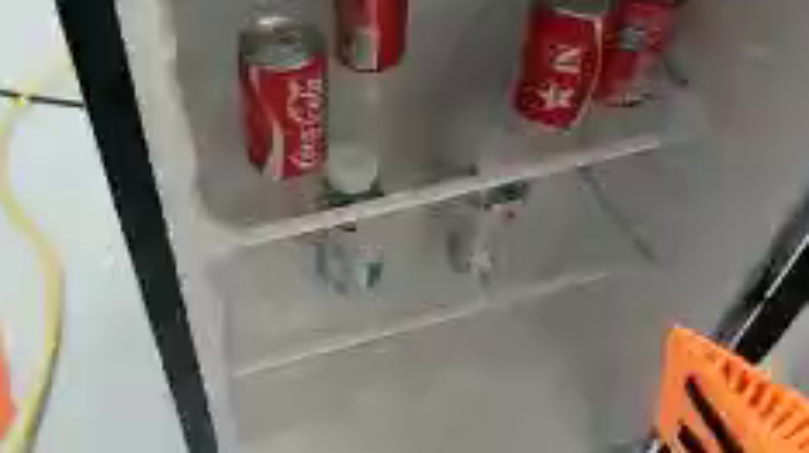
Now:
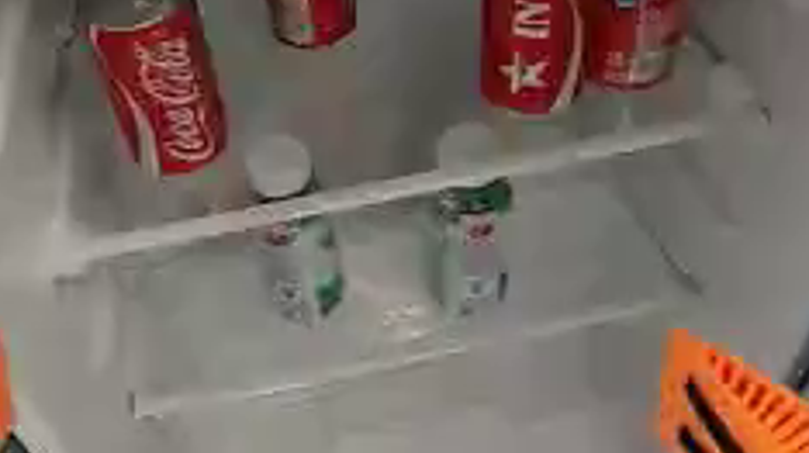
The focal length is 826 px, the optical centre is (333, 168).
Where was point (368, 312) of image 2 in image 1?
[403, 282]
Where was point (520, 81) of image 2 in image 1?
[553, 103]
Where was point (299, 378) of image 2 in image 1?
[352, 339]
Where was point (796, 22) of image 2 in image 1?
[748, 62]
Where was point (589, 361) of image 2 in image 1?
[552, 316]
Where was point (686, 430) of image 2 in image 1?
on the gripper
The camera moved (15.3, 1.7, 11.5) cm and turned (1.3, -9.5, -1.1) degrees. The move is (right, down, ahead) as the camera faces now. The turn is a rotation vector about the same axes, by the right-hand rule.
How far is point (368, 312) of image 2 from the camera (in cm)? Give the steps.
Match in image 1: (403, 282)
Lens distortion: small
Without the rotation = (403, 282) rotated by (-1.3, 9.5, 1.1) degrees = (542, 307)
Parallax in x = 542 - 368 = 174 px
Pixels from centre = 542 - 333 = 209 px
Depth = (focal length · move right - pixels from centre · move ahead) / parallax = (826 · 15.3 - 209 · 11.5) / 174 = (12637.8 - 2403.5) / 174 = 10234.3 / 174 = 58.8 cm
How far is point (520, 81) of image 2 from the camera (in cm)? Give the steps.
Match in image 1: (553, 103)
Lens distortion: small
Without the rotation = (553, 103) rotated by (-1.3, 9.5, 1.1) degrees = (709, 124)
Parallax in x = 709 - 520 = 189 px
Pixels from centre = 709 - 333 = 376 px
Depth = (focal length · move right - pixels from centre · move ahead) / parallax = (826 · 15.3 - 376 · 11.5) / 189 = (12637.8 - 4324) / 189 = 8313.8 / 189 = 44.0 cm
